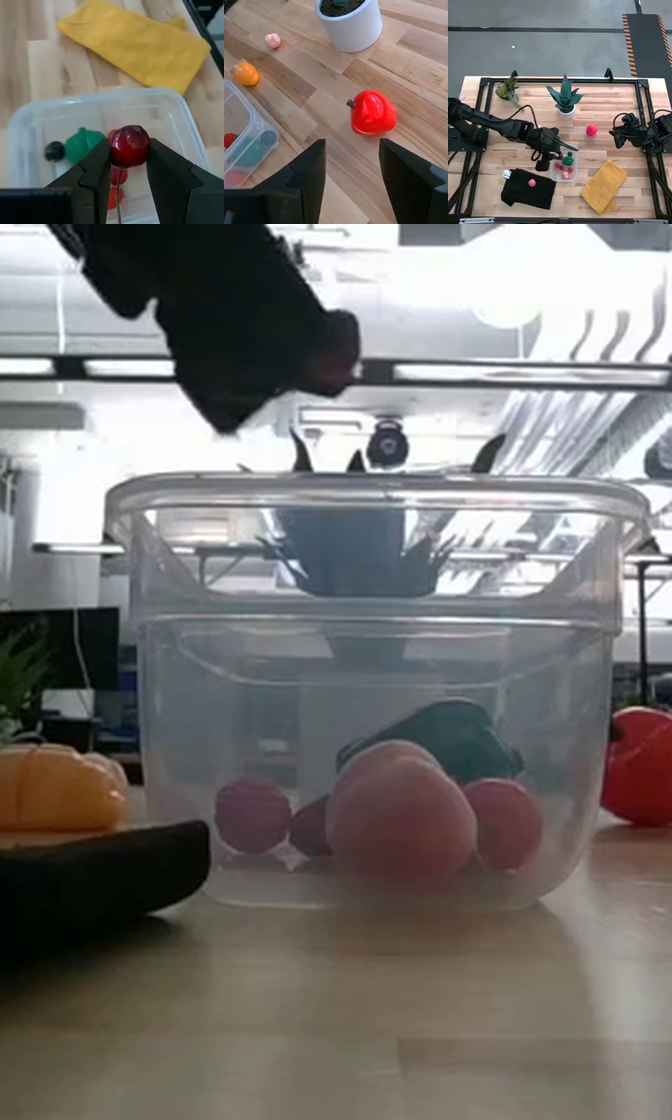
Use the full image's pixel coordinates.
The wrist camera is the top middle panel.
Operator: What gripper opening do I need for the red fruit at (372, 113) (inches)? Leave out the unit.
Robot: 2
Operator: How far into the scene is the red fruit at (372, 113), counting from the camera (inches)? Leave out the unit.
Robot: 9
